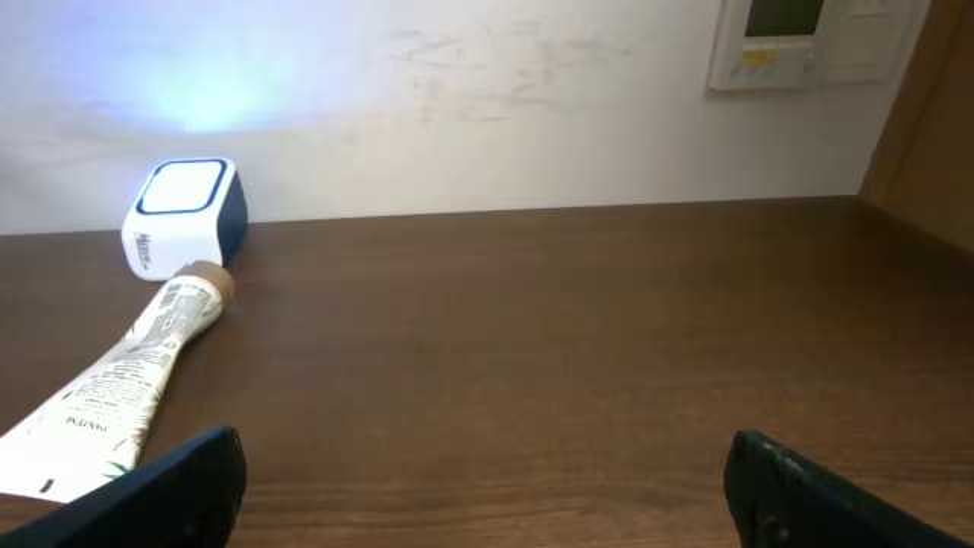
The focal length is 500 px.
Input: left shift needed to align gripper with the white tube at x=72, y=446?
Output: Yes.
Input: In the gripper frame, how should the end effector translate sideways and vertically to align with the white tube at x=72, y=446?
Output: Shift 9.3 inches left and 5.4 inches down.
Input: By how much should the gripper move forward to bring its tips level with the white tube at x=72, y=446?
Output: Still 5.5 inches.
